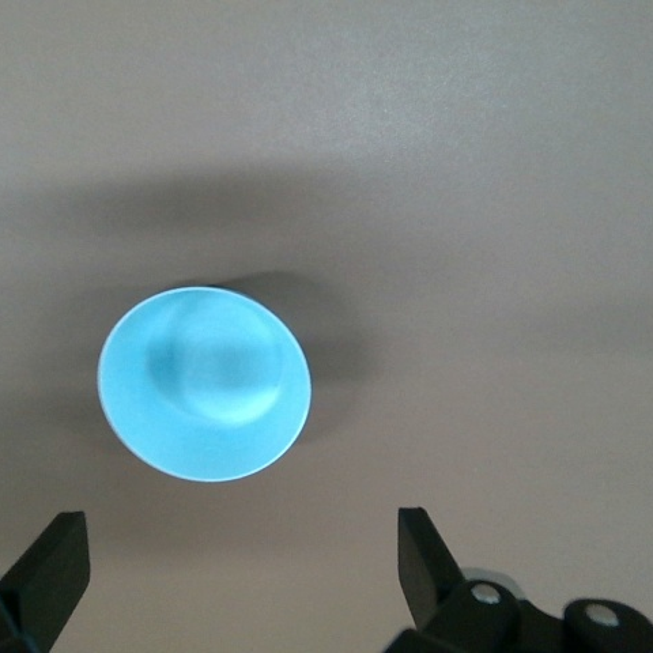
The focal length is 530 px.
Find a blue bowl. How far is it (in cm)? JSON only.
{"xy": [203, 380], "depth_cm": 34.0}
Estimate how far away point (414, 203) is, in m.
0.30
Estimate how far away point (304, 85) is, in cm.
28.2
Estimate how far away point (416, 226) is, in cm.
30.3
